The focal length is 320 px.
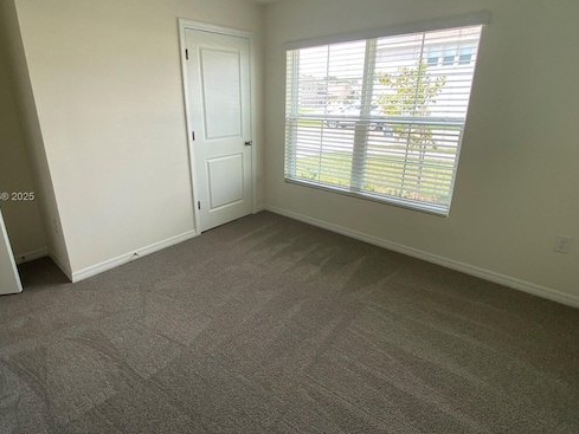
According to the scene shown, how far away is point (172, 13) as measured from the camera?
8.10 ft

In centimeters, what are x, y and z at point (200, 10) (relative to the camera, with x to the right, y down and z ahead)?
(-80, -187, 265)

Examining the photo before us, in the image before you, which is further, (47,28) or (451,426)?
(47,28)

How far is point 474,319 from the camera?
2.24 metres

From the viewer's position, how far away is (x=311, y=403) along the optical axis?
1.60m

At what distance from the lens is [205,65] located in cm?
286

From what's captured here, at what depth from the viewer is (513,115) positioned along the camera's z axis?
7.45 ft

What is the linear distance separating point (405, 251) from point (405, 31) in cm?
186

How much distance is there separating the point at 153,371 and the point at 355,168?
239 centimetres

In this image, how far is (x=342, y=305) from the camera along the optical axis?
91.2 inches

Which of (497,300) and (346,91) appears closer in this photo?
(497,300)

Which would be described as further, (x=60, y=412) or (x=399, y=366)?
(x=399, y=366)

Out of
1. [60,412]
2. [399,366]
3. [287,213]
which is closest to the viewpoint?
[60,412]

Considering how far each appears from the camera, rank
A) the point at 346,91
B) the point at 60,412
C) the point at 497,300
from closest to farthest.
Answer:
the point at 60,412 < the point at 497,300 < the point at 346,91

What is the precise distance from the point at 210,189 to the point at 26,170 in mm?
1645

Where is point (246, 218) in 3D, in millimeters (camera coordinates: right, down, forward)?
(-536, 1, 3805)

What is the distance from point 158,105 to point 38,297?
1.77m

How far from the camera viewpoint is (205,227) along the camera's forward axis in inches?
133

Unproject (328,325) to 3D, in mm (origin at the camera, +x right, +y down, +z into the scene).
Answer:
(238, 693, 2116)

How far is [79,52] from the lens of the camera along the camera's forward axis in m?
2.05

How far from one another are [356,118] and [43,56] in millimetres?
2516

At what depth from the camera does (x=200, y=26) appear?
2.69 meters

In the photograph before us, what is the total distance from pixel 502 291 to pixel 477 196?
73 centimetres
